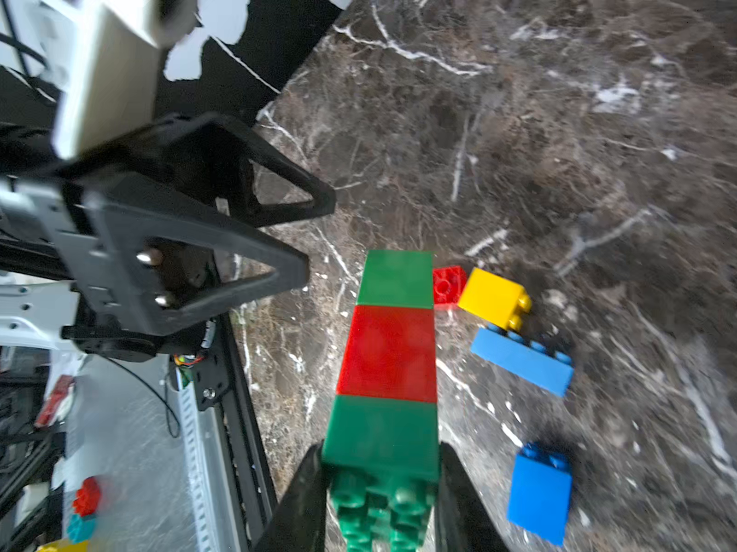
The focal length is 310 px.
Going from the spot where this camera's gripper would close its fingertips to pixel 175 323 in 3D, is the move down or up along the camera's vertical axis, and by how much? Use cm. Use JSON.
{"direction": "up", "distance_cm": 3.2}

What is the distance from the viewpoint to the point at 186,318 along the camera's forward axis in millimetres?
147

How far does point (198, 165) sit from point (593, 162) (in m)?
0.283

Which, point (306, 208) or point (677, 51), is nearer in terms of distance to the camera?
point (306, 208)

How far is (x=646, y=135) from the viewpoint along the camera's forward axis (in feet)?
0.754

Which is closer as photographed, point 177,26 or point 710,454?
point 177,26

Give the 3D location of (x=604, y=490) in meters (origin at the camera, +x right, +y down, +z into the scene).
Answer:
(0.153, 0.130, 0.195)

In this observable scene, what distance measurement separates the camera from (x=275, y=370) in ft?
1.222

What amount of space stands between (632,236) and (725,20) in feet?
0.525

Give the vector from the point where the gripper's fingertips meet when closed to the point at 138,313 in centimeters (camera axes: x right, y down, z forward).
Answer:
(-10.4, -3.7, 4.5)

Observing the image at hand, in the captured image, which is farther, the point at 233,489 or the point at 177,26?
the point at 233,489

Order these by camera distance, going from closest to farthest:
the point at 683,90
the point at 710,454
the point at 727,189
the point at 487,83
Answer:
the point at 710,454 → the point at 727,189 → the point at 683,90 → the point at 487,83

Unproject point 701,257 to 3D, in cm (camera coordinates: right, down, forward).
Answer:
(21.7, -1.1, 19.7)

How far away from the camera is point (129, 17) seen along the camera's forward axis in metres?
0.114

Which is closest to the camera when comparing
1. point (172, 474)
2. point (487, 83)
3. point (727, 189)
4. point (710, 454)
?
point (710, 454)

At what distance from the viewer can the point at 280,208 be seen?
0.211 metres

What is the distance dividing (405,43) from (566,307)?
0.346m

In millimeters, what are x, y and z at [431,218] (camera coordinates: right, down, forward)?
(64, -53, 310)

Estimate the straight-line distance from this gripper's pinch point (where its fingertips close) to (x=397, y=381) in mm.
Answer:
23

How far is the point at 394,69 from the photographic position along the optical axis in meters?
0.388

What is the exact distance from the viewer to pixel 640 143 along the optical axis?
0.756 feet

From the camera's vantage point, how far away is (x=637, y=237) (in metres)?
0.218

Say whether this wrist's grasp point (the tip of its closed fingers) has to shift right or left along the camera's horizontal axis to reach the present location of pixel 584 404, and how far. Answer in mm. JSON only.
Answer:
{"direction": "right", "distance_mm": 148}

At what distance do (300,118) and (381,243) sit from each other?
0.842 ft

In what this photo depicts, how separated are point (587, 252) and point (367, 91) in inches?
12.46

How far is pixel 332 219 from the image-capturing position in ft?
1.256

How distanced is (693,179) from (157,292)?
330mm
